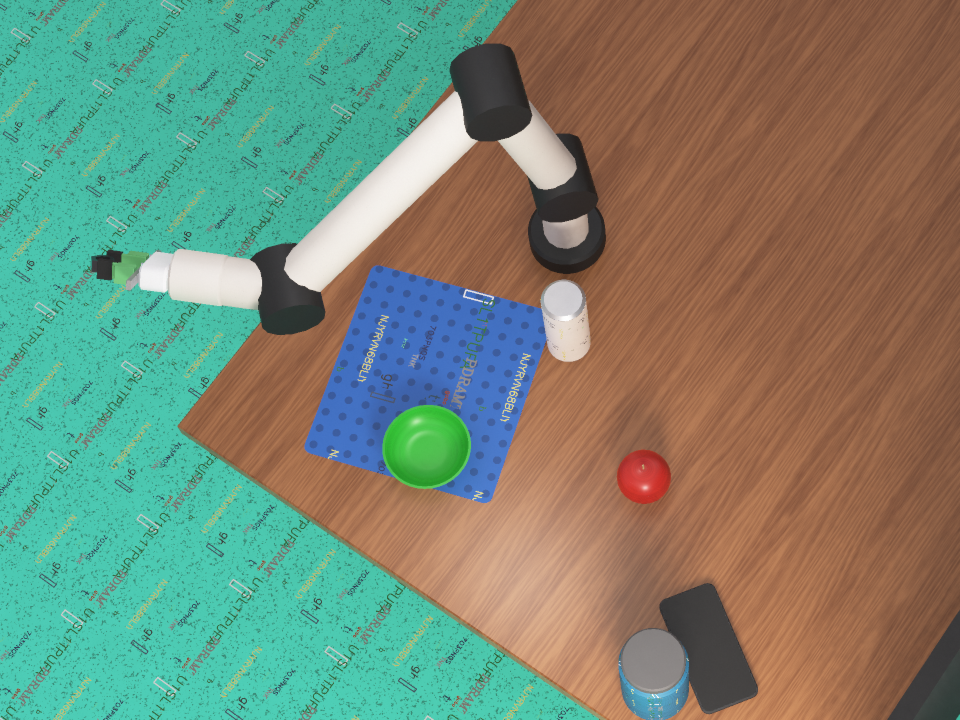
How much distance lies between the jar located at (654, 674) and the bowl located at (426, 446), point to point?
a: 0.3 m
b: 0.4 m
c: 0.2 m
b
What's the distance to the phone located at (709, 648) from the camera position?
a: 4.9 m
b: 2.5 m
b
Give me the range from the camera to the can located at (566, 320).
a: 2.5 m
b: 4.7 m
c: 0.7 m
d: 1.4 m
a
